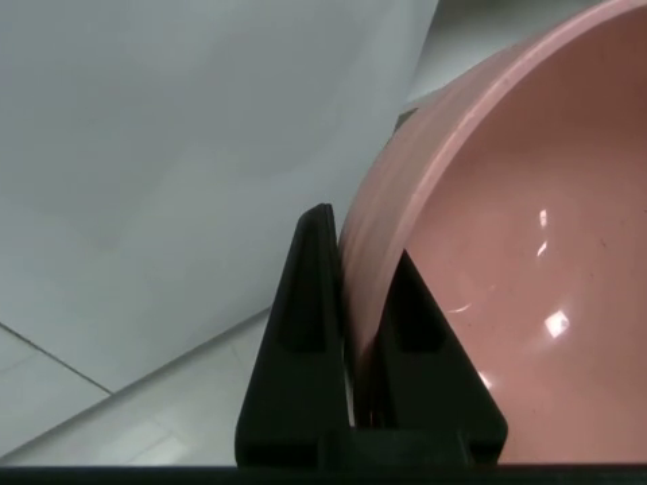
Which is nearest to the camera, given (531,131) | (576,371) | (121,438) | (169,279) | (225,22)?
(531,131)

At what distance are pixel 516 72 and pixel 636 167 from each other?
0.093m

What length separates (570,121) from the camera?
0.138 metres

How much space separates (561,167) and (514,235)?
0.090ft

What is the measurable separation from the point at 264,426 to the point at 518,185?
12.5cm

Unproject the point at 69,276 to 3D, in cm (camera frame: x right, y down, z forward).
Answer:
(-18.1, 2.5, 31.0)

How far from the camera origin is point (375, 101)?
1.283 ft

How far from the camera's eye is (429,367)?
0.248 feet

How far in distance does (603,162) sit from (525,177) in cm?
2.6

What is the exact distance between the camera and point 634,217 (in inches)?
6.22

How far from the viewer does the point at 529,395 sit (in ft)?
0.541

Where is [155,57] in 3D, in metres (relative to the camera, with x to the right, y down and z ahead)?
(-0.088, -0.097, 0.231)

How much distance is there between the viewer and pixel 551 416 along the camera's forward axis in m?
0.162

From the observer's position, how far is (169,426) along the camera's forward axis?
0.644 meters

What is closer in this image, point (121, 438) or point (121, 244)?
point (121, 244)

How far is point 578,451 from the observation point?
0.511ft

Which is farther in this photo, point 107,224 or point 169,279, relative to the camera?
point 169,279

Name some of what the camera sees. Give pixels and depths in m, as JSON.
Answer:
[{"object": "pink bowl", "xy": [557, 256], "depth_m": 0.166}]
